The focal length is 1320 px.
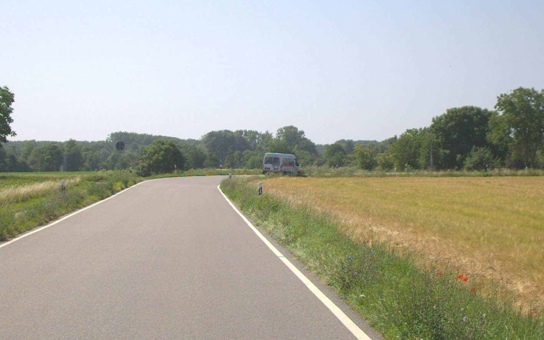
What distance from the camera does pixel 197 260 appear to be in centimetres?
2158

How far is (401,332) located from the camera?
11984mm

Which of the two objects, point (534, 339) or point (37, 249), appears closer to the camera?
point (534, 339)

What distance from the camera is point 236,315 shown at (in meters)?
13.6

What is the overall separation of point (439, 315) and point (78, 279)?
8.77 metres

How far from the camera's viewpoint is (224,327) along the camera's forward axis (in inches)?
495

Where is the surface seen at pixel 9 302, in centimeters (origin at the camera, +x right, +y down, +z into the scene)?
(-300, 151, 1498)

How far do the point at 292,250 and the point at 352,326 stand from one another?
12.2 m

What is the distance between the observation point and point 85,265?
66.9 feet

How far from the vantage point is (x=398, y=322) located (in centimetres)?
1222

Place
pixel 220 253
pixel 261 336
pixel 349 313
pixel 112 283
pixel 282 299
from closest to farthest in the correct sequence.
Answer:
pixel 261 336
pixel 349 313
pixel 282 299
pixel 112 283
pixel 220 253

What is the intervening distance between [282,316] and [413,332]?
110 inches

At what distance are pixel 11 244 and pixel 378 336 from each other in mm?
15109

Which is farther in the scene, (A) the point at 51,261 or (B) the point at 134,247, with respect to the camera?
(B) the point at 134,247

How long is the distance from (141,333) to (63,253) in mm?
11935

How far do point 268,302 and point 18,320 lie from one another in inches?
124

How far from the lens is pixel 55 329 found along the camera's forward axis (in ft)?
40.6

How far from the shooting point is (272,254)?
23.9m

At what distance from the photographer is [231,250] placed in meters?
24.9

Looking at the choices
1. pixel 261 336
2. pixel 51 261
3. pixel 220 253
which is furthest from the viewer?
pixel 220 253

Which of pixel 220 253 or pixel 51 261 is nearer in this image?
pixel 51 261

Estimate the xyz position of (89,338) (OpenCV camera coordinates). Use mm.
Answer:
(-1616, 1482, 11593)

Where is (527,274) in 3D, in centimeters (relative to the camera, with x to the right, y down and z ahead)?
(375, 153, 1944)
